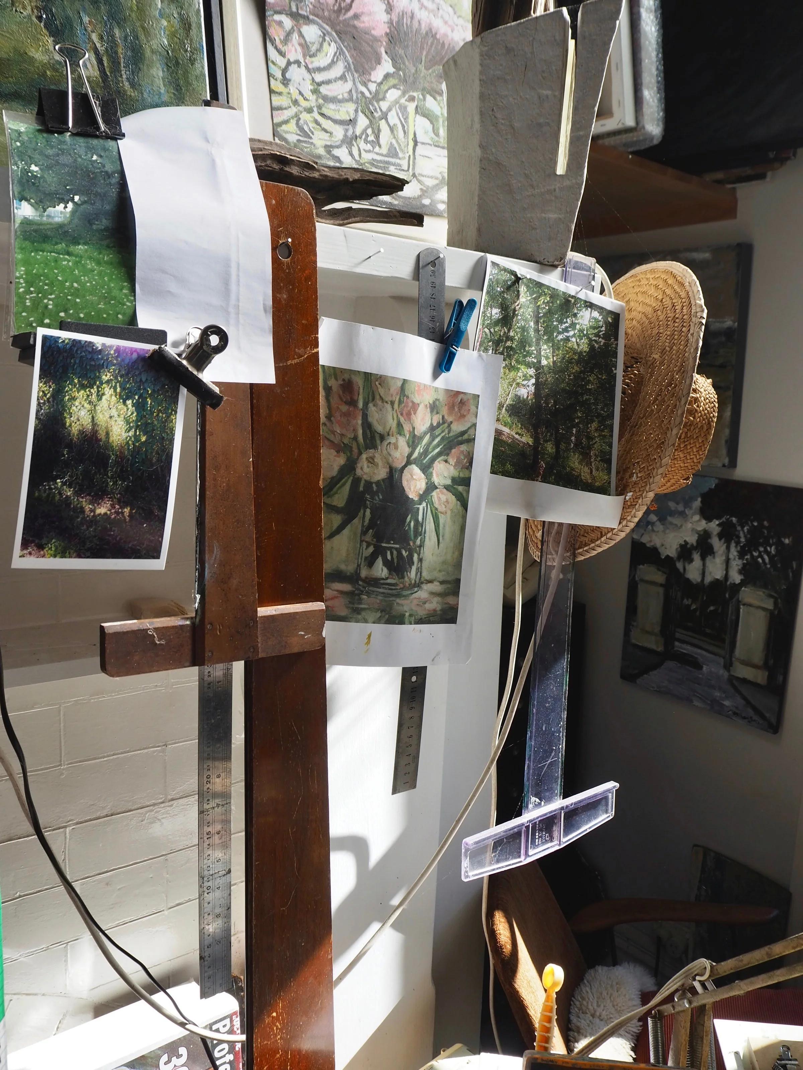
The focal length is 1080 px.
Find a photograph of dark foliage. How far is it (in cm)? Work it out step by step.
Location: (99, 454)
Opposite edges: (92, 559), (105, 340)
Span in pixels = sqrt((105 - 92)^2 + (559 - 340)^2) = 219 px
Real span ≈ 16.7 cm
Distance from the camera = focal length * real span / span in pixels = 1080 * 16.7 / 219 = 82.4 cm
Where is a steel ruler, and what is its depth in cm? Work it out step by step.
Location: (418, 672)
Opposite edges: (405, 787), (435, 248)
Span in pixels = sqrt((435 - 405)^2 + (787 - 248)^2) = 540 px
Real span ≈ 60.0 cm
Distance from the camera = focal length * real span / span in pixels = 1080 * 60.0 / 540 = 120.0 cm
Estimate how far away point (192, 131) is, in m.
0.869
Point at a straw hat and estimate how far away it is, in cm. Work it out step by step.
Location: (655, 398)
Opposite edges: (617, 541), (681, 265)
Span in pixels = sqrt((681 - 617)^2 + (541 - 265)^2) = 283 px
Real span ≈ 31.2 cm
Distance from the camera = focal length * real span / span in pixels = 1080 * 31.2 / 283 = 119.1 cm
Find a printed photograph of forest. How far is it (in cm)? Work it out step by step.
Location: (551, 382)
Opposite edges: (530, 277), (573, 489)
Span in pixels = sqrt((573 - 530)^2 + (489 - 277)^2) = 216 px
Real span ≈ 23.1 cm
Distance from the camera = focal length * real span / span in pixels = 1080 * 23.1 / 216 = 115.5 cm
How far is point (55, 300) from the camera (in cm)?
80.7
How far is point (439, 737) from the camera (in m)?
1.526
